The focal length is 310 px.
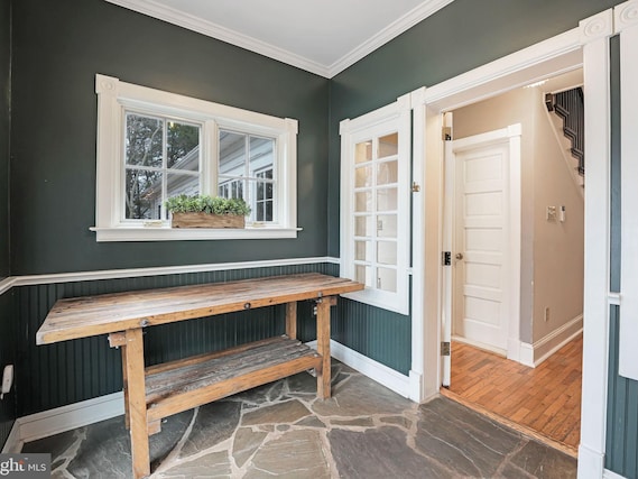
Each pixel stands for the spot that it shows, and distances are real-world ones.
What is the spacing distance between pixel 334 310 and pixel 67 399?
6.80 feet

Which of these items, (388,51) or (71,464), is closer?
(71,464)

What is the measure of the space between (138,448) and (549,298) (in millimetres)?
3578

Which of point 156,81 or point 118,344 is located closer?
point 118,344

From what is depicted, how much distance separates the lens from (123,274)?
2.22m

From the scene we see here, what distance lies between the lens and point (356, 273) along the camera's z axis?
2.89 meters

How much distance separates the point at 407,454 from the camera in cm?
175

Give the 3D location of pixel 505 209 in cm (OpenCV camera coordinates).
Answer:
(187, -30, 305)

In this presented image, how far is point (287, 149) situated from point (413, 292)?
5.54 ft

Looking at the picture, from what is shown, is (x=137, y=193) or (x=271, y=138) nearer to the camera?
(x=137, y=193)

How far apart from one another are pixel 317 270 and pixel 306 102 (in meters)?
1.65

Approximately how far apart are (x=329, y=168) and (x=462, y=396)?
2314mm

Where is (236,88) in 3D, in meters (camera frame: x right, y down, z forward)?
(-0.69, -1.27, 2.66)

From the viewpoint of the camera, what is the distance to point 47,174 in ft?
6.57

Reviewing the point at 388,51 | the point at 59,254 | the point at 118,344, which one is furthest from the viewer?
the point at 388,51

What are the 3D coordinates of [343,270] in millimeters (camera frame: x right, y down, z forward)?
(243, 302, 2992)

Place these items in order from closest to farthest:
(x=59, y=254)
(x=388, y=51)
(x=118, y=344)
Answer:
(x=118, y=344) → (x=59, y=254) → (x=388, y=51)

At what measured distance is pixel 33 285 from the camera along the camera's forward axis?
6.48 feet

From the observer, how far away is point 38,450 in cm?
187

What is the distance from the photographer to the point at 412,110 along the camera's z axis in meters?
2.31

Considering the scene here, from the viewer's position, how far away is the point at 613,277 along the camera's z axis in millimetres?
1412

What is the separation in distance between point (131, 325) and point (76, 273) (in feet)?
2.76

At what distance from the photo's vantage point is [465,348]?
330cm
